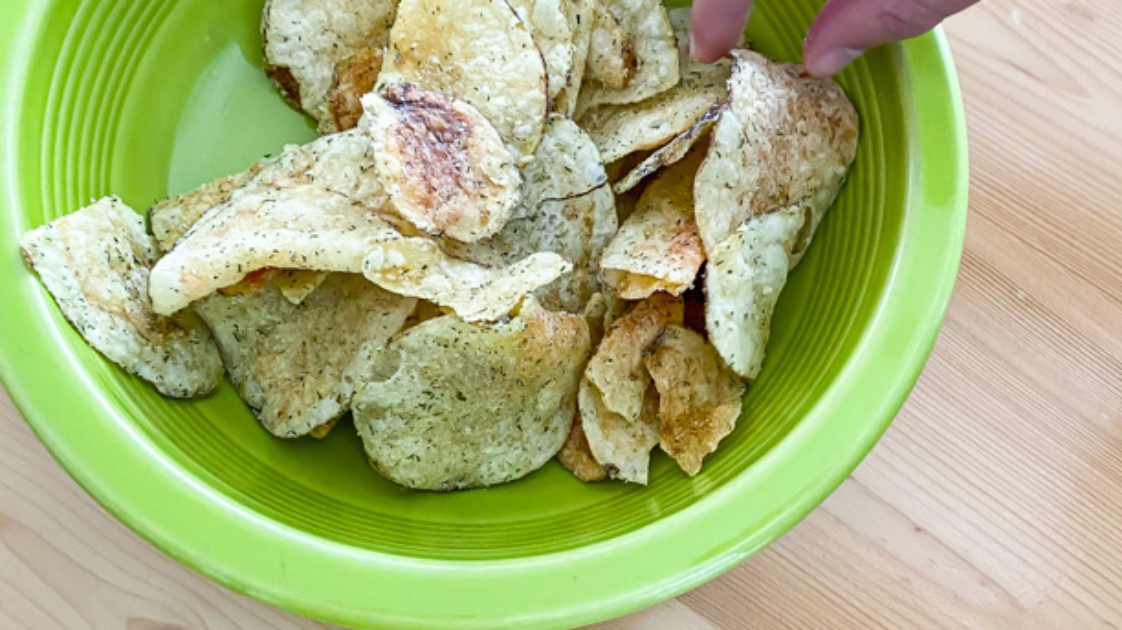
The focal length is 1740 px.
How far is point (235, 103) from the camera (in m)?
0.426
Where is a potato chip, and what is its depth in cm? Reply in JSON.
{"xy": [266, 240], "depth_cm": 37.0}
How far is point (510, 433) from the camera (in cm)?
39.2
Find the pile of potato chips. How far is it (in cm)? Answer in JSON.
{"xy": [477, 217], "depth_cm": 38.5}
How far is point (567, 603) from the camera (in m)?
0.348
